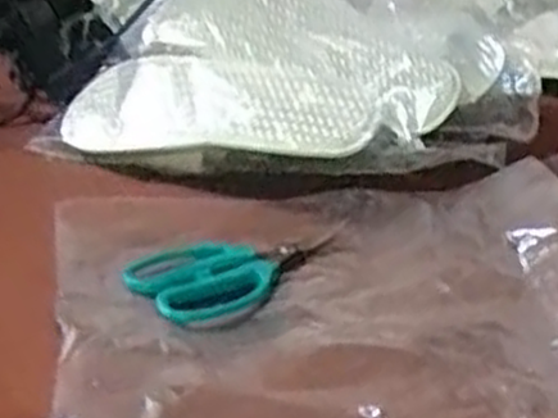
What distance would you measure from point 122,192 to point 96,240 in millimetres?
70

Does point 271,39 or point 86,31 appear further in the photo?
point 86,31

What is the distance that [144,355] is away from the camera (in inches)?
21.09

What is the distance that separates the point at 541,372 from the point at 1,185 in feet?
1.432

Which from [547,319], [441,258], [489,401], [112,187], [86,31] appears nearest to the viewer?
[489,401]

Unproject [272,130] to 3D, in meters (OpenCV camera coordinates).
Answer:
(-0.004, -0.058, 0.749)

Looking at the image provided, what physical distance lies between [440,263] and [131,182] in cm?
25.0

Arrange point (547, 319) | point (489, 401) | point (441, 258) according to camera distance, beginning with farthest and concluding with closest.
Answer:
point (441, 258), point (547, 319), point (489, 401)

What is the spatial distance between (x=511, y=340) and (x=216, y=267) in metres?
0.198

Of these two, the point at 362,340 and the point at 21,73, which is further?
the point at 21,73

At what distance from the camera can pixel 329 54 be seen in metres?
0.784

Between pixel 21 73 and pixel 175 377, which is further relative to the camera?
pixel 21 73

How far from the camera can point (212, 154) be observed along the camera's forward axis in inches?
30.09

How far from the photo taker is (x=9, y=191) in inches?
30.12

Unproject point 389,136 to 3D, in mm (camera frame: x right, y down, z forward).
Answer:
(78, -51, 706)

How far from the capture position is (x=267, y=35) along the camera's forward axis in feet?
2.627

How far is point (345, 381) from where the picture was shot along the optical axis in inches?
20.49

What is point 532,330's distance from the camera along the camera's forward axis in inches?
22.35

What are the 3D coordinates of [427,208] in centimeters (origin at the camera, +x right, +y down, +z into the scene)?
(10.7, 0.0, 71.8)

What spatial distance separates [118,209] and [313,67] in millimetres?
187

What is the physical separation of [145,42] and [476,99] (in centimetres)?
28.4

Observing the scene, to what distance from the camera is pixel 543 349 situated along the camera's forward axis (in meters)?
0.547

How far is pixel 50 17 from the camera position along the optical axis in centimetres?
92.7
